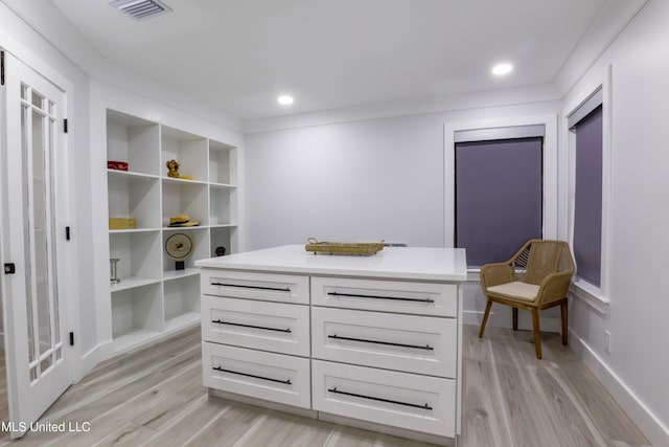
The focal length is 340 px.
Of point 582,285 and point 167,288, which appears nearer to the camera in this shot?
point 582,285

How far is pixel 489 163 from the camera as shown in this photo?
337cm

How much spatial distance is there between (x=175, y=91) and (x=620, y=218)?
12.0 ft

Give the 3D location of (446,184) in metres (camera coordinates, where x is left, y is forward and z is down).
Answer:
(-1.15, 3.45, -0.40)

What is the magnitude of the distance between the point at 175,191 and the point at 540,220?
379cm

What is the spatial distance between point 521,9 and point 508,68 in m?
0.87

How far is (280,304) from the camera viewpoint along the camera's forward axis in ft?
5.82

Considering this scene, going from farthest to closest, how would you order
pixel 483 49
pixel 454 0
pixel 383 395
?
pixel 483 49, pixel 454 0, pixel 383 395

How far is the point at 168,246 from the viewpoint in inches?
134

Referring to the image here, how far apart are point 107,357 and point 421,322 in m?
2.51

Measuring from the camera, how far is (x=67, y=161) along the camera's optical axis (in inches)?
86.1

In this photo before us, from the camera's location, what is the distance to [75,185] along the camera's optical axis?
90.8 inches

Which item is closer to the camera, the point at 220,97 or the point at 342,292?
the point at 342,292

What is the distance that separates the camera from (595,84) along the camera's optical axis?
7.57ft

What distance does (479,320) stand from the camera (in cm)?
340

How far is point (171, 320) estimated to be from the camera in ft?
11.5

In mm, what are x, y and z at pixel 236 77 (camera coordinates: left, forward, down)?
(863, 2977, -1283)

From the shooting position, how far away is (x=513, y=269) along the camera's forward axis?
127 inches

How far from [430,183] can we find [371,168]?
0.66m

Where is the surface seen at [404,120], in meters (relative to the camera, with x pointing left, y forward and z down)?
(-0.74, 3.60, -1.10)

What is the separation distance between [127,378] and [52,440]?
66 cm

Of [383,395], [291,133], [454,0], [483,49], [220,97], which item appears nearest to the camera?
[383,395]
